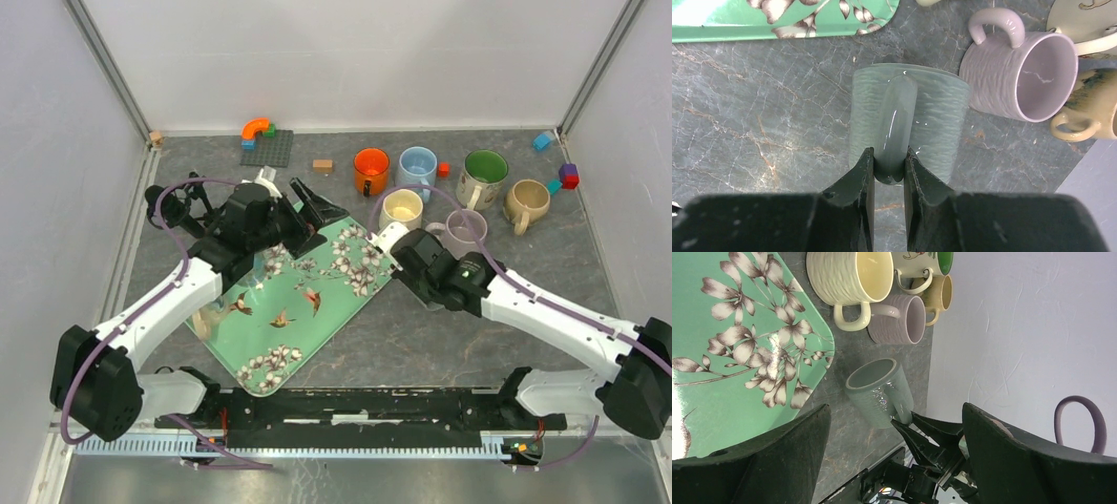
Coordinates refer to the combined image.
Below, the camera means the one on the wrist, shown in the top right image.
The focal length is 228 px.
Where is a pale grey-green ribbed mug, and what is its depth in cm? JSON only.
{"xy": [934, 121], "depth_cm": 15.1}
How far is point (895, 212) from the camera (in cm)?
32.1
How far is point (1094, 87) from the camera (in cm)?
30.4
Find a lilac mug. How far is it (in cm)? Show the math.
Pixel: (1013, 73)
Opposite edges: (1008, 117), (1026, 32)
Apparent span = sqrt((1026 - 1008)^2 + (117 - 32)^2) = 87 px
True span: about 8.8 cm
Distance = focal length * true span / apparent span = 228 * 8.8 / 87 = 23.1 cm
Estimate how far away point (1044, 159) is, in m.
0.409
